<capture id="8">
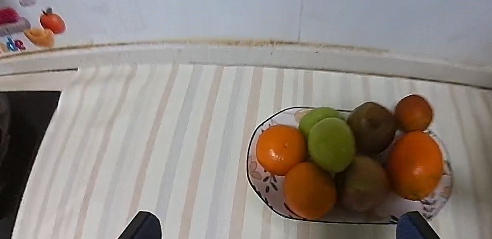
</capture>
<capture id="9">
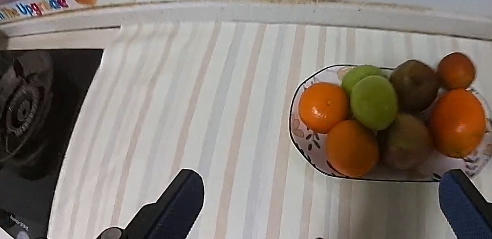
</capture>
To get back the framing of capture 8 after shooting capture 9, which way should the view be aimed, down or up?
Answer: up
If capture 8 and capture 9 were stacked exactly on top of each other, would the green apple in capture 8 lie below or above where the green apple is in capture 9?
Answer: below
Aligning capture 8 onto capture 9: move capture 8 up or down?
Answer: up
